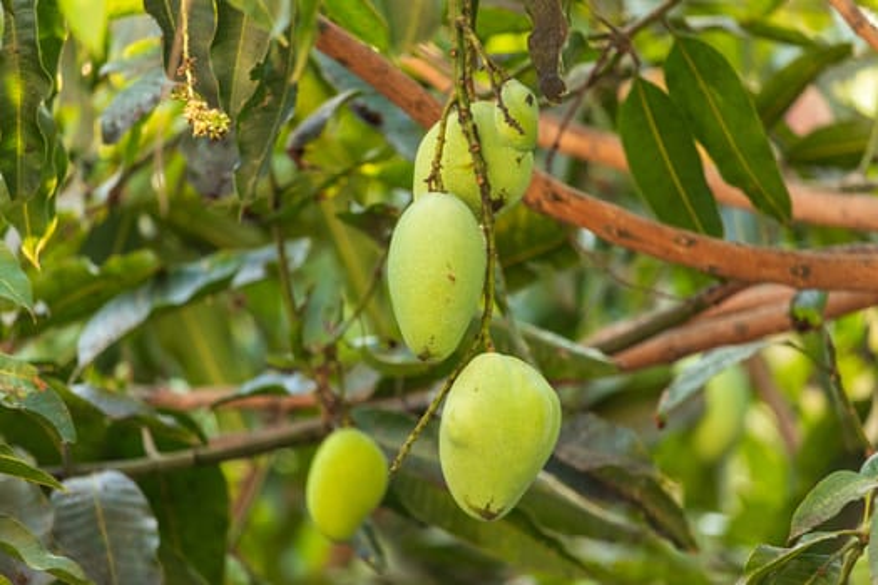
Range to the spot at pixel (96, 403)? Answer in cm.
About 158.6 centimetres

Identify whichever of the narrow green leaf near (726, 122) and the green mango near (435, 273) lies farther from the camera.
The narrow green leaf

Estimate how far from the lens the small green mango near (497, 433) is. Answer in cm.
About 117.5 centimetres

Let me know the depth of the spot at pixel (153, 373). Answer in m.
About 2.224 metres

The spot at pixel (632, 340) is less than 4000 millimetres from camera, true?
Yes

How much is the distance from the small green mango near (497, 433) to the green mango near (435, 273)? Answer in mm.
About 86 millimetres

